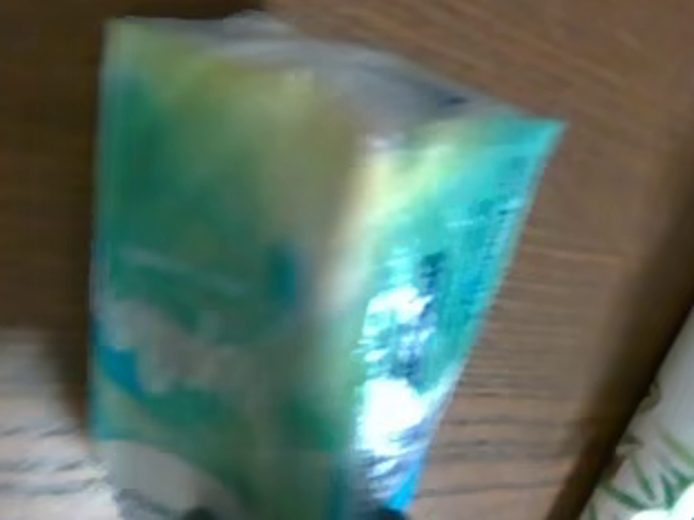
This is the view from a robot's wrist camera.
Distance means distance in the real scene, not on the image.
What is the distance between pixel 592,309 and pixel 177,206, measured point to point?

approximately 5 in

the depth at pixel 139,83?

approximately 3 in

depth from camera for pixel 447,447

approximately 7 in

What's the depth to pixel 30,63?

approximately 3 in

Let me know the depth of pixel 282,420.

approximately 3 in

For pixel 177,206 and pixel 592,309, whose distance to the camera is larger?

pixel 592,309

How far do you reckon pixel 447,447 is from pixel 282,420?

approximately 4 in

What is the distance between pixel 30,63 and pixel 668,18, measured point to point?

approximately 5 in

